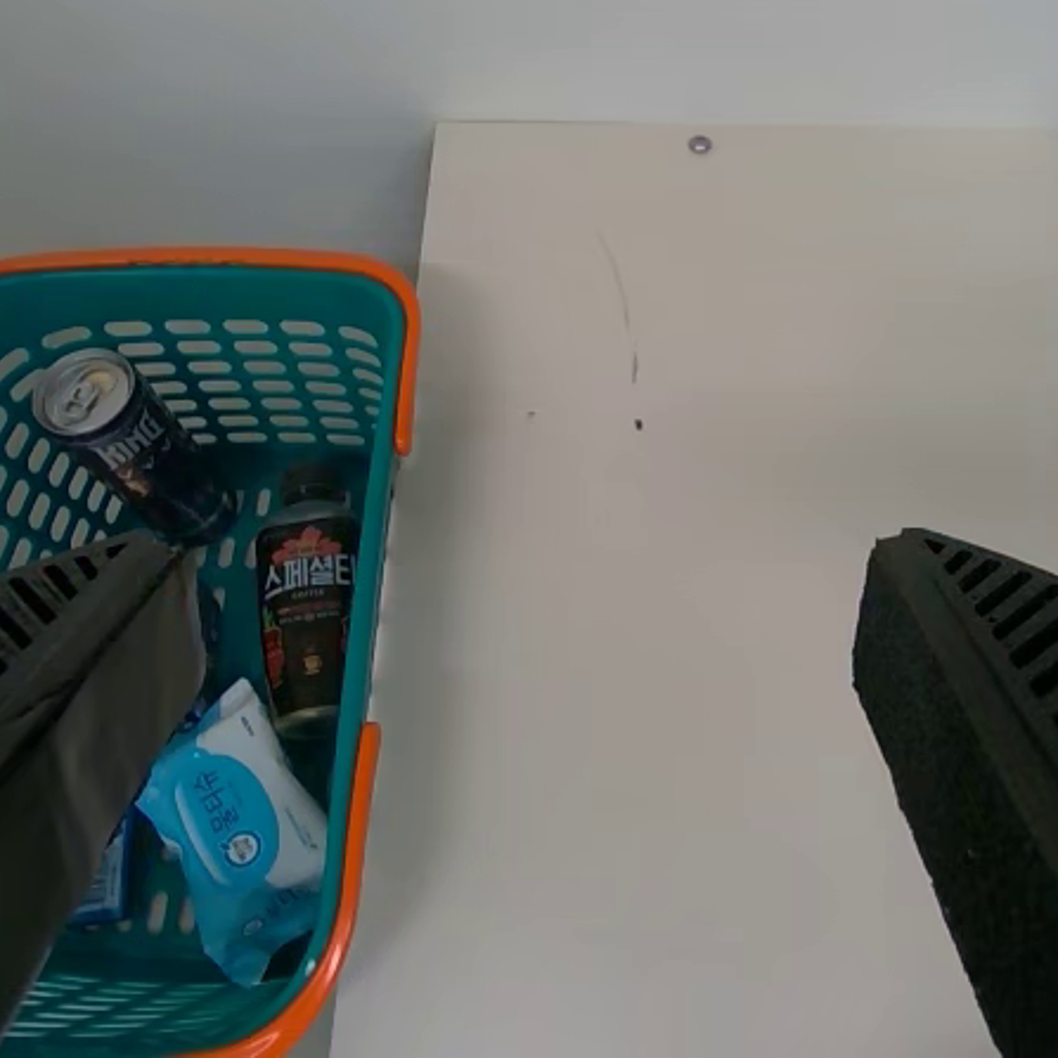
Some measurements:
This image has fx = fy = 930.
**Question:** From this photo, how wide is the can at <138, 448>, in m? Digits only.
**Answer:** 0.050

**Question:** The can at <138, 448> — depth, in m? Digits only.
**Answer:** 0.506

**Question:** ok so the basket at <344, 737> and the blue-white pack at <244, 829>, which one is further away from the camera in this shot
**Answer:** blue-white pack

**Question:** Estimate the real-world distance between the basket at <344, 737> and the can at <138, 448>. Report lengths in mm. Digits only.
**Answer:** 241

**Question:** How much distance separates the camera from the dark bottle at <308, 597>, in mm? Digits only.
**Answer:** 526

